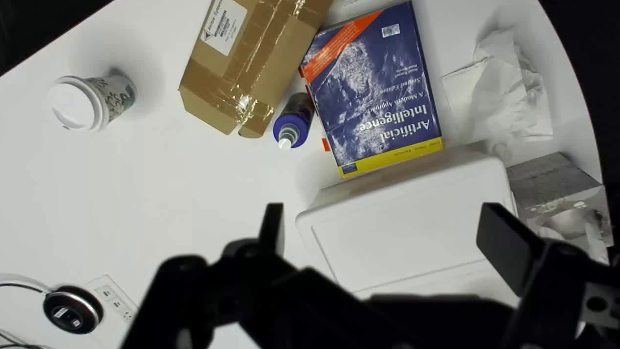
The box wall located at column 383, row 183 is how far from the camera? 575 millimeters
Tell me the distance between the camera and the lid located at column 402, row 228. 576 millimeters
